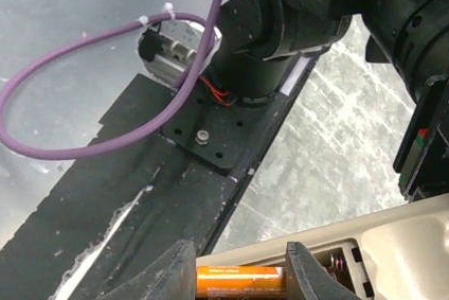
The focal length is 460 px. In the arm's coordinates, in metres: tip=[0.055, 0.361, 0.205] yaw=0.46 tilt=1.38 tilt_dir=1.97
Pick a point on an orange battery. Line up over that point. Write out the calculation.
Orange battery: at (223, 280)
Going straight down, the gripper lands at: (233, 260)
Gap right in the image ≈ -0.003 m
Gap up in the image ≈ -0.009 m
Image right, in the arm's axes = (cos(yaw), sin(yaw)) = (cos(0.46), sin(0.46)) = (0.896, 0.444)
Image up, in the arm's axes = (-sin(yaw), cos(yaw)) = (-0.444, 0.896)
Move = gap right * image right + gap up * image up = -0.003 * (0.896, 0.444) + (-0.009) * (-0.444, 0.896) = (0.001, -0.009) m
New position = tip + move = (0.055, 0.361) + (0.001, -0.009) = (0.056, 0.352) m
Distance to move = sqrt(0.001^2 + (-0.009)^2) = 0.009 m
Lined up already (within 0.02 m)? 0.009 < 0.02, so yes
